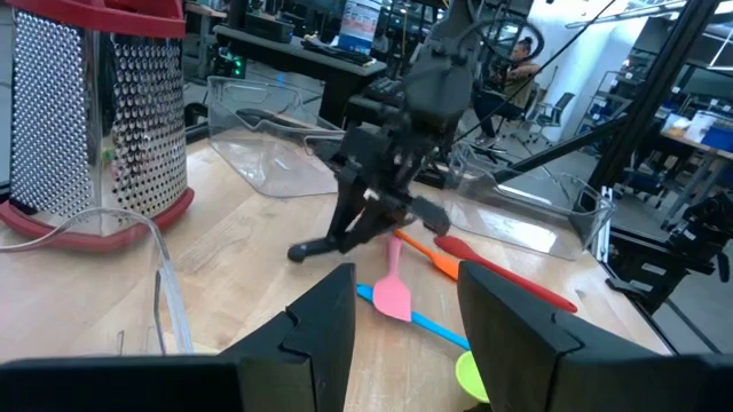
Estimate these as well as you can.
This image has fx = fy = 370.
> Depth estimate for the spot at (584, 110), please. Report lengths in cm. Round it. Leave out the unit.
415
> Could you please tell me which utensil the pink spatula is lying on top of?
The pink spatula is lying on top of the blue utensil.
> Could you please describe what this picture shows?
A robot gripper faces a wooden tabletop holding colorful kitchen utensils, a metal grater with red trim and clear plastic bins, with another black robot arm reaching in and a cluttered workspace behind.
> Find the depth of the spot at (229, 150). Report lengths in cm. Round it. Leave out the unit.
60
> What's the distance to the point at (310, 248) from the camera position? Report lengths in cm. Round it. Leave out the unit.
39
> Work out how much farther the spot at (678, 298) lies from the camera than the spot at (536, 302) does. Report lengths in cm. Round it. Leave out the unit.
227
